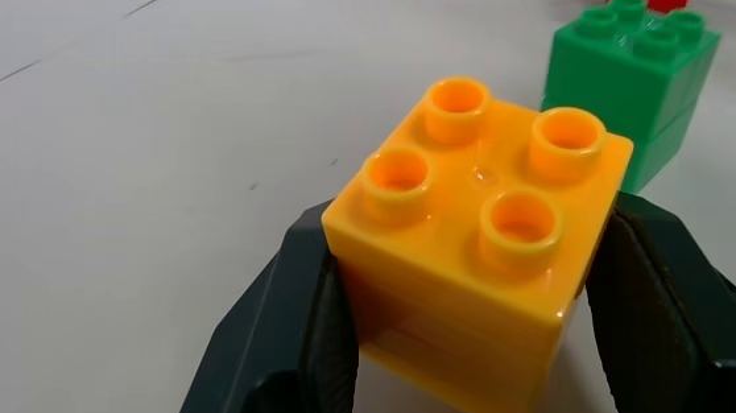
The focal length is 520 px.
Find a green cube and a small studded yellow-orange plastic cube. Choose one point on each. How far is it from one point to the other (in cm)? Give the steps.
Green cube: pixel (628, 63), depth: about 12.2 cm
Small studded yellow-orange plastic cube: pixel (464, 231), depth: about 7.0 cm
Difference across the image: about 5.5 cm
Depth difference = 12.2 - 7.0 = 5.2 cm
Total distance = sqrt(difference across the image^2 + depth difference^2) = sqrt(5.5^2 + 5.2^2) = 7.6 cm
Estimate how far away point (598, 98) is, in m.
0.130
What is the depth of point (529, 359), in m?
0.069
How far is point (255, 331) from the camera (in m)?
0.063
